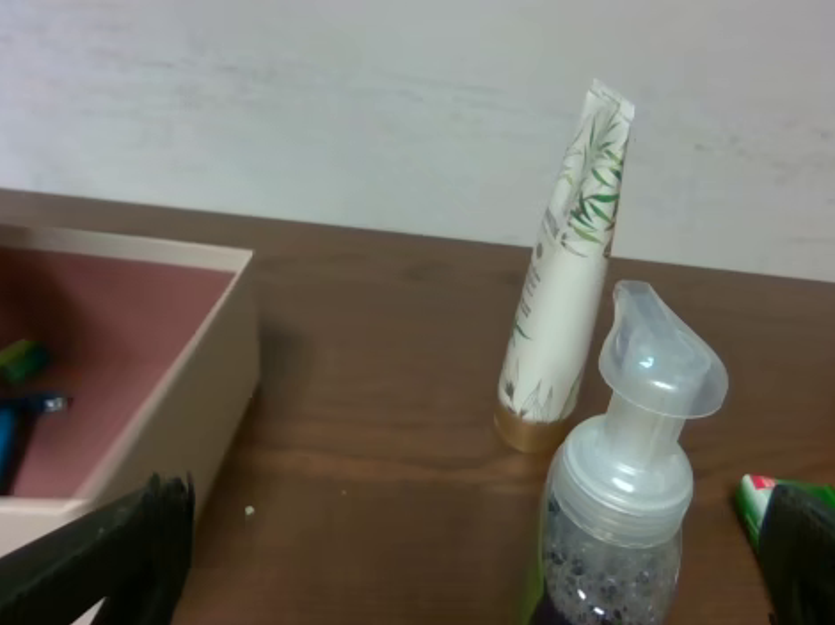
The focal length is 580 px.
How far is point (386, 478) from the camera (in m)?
0.321
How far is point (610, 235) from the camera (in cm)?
27.9
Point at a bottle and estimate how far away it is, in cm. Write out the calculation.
Position in the image: (619, 480)
Edge pixels: (557, 454), (691, 489)
Apparent size = √((691 − 557)² + (489 − 454)²) = 138 px
Physical size ≈ 4.1 cm
Depth = focal length × physical size ÷ apparent size = 580 × 4.1 ÷ 138 = 17.2 cm
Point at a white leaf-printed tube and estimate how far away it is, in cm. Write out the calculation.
Position in the image: (540, 379)
Edge pixels: (523, 450), (609, 89)
Apparent size = √((609 − 523)² + (450 − 89)²) = 371 px
Physical size ≈ 20.7 cm
Depth = focal length × physical size ÷ apparent size = 580 × 20.7 ÷ 371 = 32.4 cm
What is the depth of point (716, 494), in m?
0.345
